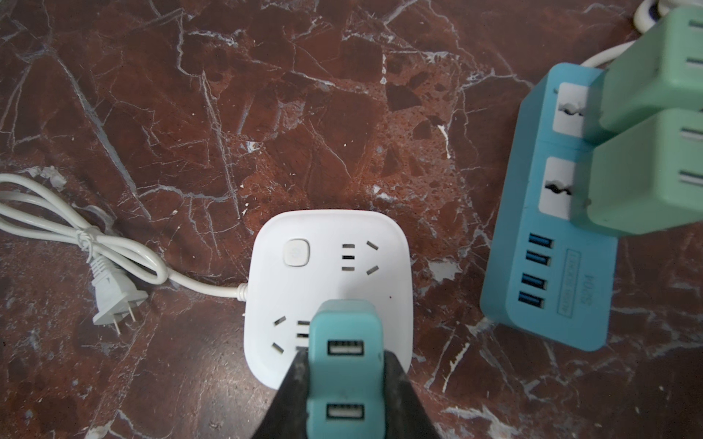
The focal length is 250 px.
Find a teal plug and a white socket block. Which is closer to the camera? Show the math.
Teal plug: at (345, 351), depth ≈ 8.4 cm
White socket block: at (289, 290), depth ≈ 14.7 cm
Compare the depths: 8.4 < 14.7
Answer: teal plug
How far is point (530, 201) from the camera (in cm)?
14.4
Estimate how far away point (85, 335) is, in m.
0.187
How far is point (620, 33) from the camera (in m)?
0.193
